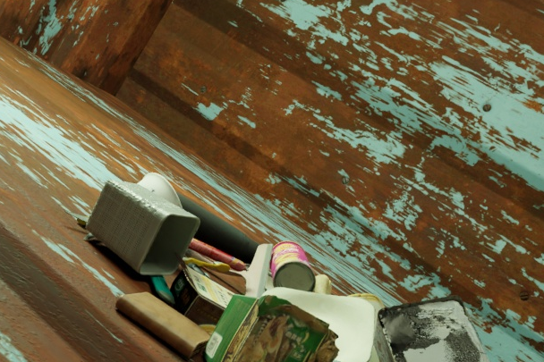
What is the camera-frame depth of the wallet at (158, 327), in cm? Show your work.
Edge pixels: (123, 294), (203, 350)
Physical span parallel to the image plane ≈ 11.0 cm
Span in pixels = √((203 - 123)² + (350 - 294)²) = 98 px
Focal length ≈ 820 px
Depth = focal length × physical span / span in pixels = 820 × 11.0 / 98 = 92.0 cm
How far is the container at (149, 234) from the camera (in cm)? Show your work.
Edge pixels: (94, 206), (185, 253)
Physical span parallel to the image plane ≈ 13.6 cm
Span in pixels = √((185 - 94)² + (253 - 206)²) = 102 px
Depth = focal length × physical span / span in pixels = 820 × 13.6 / 102 = 109.3 cm
